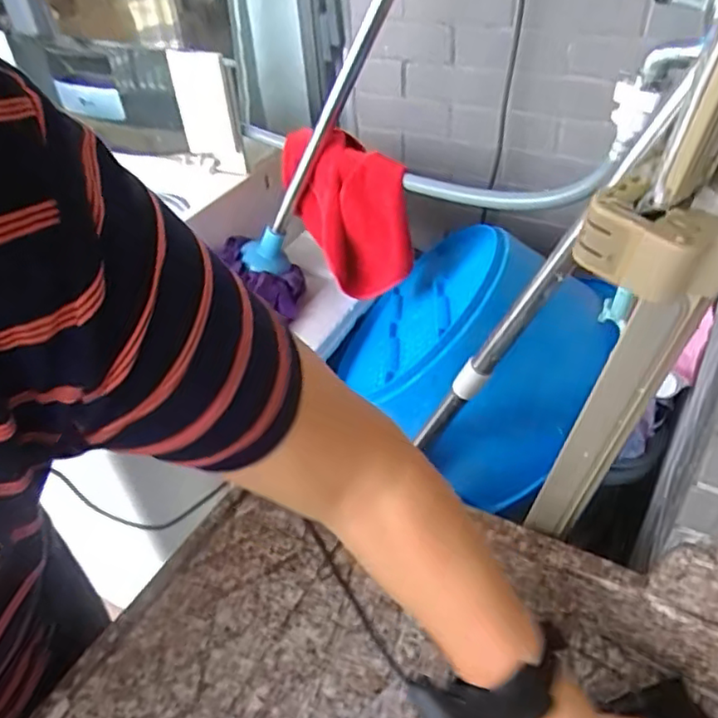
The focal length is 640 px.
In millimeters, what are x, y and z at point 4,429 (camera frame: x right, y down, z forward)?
(-121, 24, 217)

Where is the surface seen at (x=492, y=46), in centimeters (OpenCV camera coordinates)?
(17.0, -39.8, 81.1)

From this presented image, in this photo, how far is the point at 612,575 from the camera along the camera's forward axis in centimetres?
51.7

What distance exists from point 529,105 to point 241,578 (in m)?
0.68

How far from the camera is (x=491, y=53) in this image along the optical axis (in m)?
0.82

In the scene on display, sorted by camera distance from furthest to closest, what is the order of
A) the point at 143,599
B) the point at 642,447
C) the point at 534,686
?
the point at 642,447 → the point at 143,599 → the point at 534,686

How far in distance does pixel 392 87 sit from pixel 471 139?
0.441ft

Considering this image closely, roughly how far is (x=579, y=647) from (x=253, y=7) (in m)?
1.19

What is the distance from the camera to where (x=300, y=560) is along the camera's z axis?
0.58 meters

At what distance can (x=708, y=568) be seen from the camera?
1.491ft

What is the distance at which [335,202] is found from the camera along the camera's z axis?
813mm

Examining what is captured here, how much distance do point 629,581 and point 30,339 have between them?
1.580 ft

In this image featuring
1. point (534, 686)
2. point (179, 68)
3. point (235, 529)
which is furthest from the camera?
point (179, 68)

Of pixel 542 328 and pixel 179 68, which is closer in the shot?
pixel 542 328

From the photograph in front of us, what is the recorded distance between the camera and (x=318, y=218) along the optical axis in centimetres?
86.4

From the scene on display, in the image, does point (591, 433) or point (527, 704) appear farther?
point (591, 433)

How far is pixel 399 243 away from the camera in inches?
30.73

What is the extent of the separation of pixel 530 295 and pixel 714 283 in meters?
0.18

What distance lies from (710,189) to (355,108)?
685 mm

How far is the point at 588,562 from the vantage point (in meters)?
0.52

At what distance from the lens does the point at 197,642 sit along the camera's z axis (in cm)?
52.3

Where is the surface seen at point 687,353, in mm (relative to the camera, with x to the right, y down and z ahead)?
(374, -7, 724)

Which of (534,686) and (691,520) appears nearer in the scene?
(534,686)
